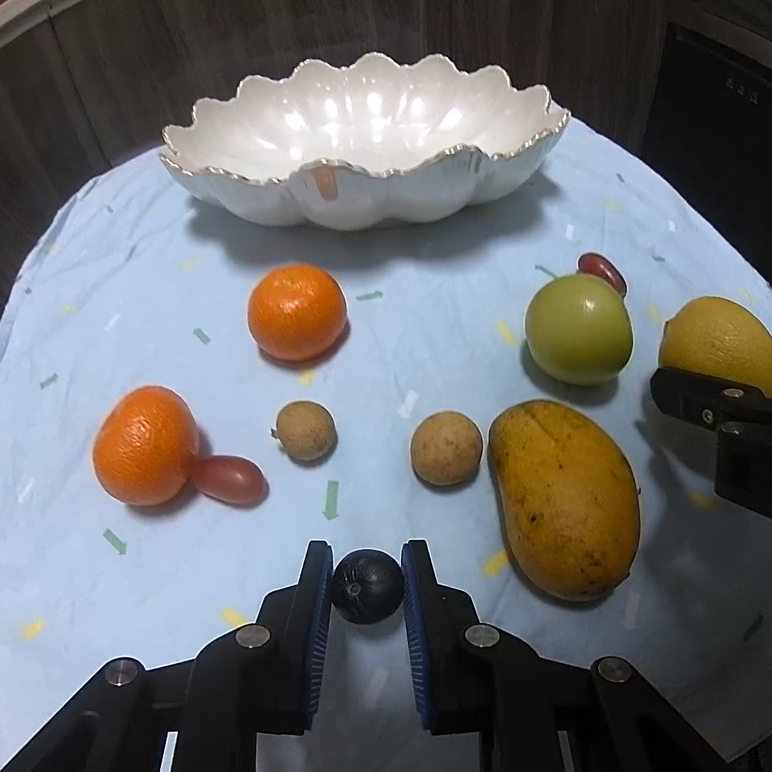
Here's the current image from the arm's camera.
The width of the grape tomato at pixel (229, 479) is 1.8 centimeters.
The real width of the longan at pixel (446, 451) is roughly 2.6 centimeters.
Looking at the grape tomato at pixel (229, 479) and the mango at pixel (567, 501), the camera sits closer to the mango.
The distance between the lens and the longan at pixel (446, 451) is 14.6 centimeters.
